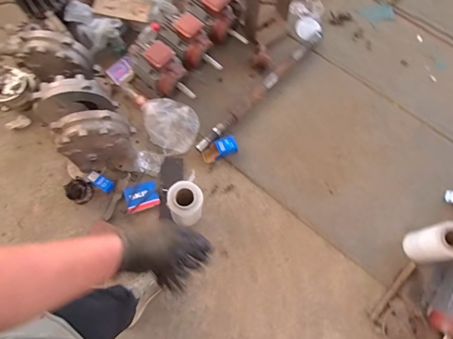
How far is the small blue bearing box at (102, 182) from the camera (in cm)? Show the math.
Edges: (89, 173), (112, 190)
Actual size ≈ 12.8 cm
Apparent size = √((112 - 89)² + (190 - 173)²) = 29 px
Focal length ≈ 340 px
Depth = focal length · actual size / apparent size = 340 · 12.8 / 29 = 150.1 cm
